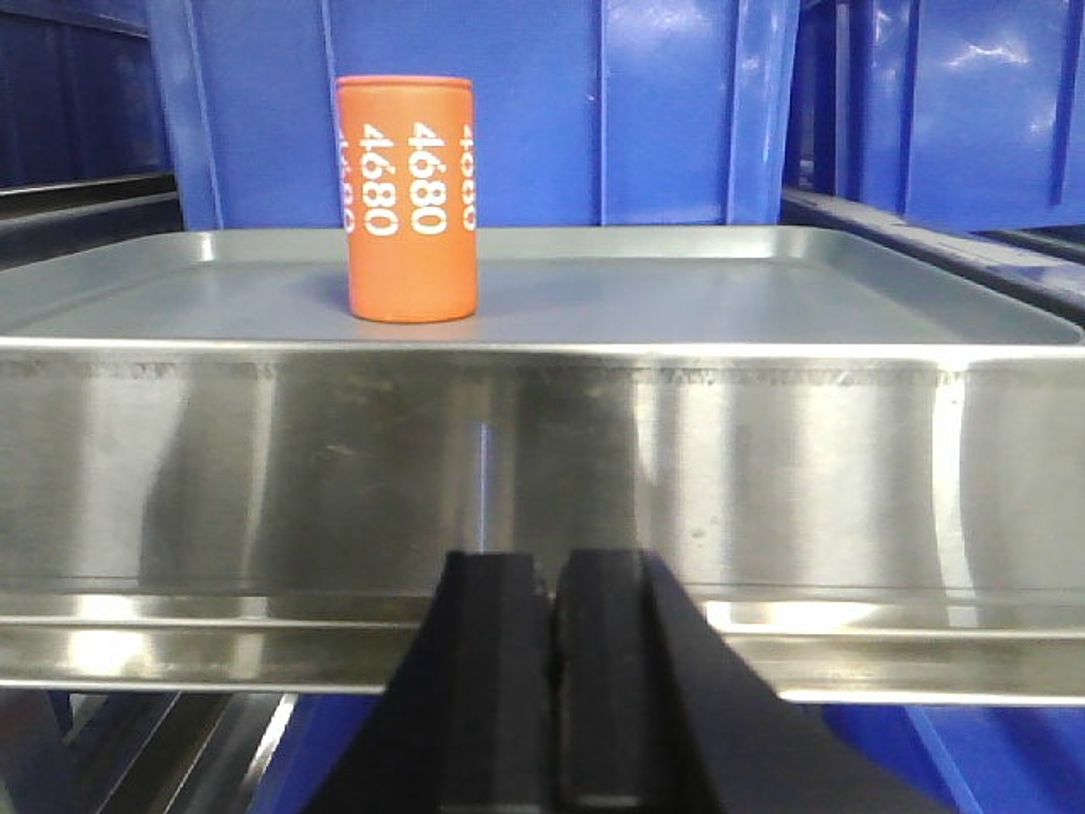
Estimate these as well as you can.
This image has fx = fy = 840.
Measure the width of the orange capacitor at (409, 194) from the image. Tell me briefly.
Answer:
Around 44 mm, I'd say.
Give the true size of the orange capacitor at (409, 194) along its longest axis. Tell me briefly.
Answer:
Approximately 80 mm.
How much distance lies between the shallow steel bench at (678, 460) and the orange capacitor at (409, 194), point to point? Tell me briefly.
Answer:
Straight line: 138 mm.
